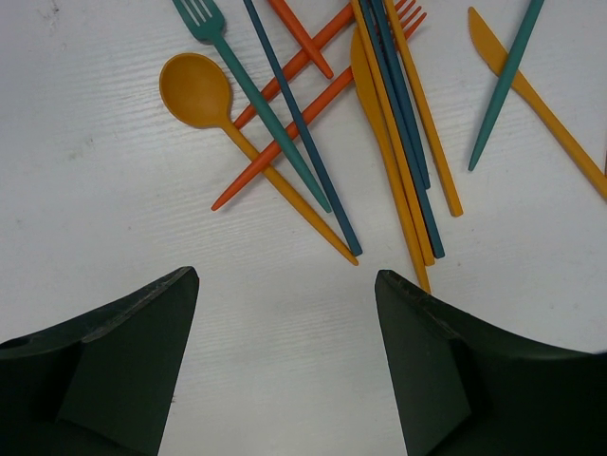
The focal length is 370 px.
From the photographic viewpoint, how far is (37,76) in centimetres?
23.8

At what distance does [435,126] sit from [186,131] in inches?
6.51

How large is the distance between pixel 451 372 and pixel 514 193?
218 millimetres

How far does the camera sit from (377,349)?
0.271 m

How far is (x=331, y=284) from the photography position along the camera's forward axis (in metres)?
0.262

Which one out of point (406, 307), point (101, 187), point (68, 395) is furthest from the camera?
point (101, 187)

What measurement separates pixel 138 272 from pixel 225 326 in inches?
2.83

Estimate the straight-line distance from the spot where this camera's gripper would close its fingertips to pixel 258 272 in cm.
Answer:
11.4

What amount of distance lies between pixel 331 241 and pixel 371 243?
0.028m

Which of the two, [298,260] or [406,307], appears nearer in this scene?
[406,307]

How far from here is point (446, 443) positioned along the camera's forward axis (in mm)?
81

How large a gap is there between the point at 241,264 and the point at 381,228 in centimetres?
10.1

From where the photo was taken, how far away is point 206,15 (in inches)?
9.03

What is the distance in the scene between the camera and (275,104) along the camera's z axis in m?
0.242

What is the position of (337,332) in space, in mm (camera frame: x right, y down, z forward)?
(27, 71, 268)

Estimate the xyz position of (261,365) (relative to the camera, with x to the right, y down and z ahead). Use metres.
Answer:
(-0.028, 0.097, 0.272)

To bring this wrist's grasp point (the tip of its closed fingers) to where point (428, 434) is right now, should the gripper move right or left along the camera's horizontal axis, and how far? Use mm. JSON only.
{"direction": "right", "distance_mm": 38}

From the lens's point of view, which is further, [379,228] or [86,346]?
[379,228]

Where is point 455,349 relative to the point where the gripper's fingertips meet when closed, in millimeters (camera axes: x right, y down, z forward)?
(37, 7, -74)

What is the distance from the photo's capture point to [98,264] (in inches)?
10.18

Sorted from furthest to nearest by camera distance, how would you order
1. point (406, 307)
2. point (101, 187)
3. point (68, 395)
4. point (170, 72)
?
point (101, 187), point (170, 72), point (406, 307), point (68, 395)

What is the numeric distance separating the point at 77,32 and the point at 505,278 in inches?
13.05

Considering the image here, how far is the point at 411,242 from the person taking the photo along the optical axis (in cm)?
25.2

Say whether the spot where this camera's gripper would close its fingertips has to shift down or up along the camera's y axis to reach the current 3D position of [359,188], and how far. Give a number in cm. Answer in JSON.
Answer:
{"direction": "up", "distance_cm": 4.7}

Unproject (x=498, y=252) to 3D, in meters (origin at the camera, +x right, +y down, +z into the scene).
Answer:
(0.140, 0.013, 0.259)

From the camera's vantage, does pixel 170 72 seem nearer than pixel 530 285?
Yes

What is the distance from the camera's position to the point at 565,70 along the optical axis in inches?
9.44
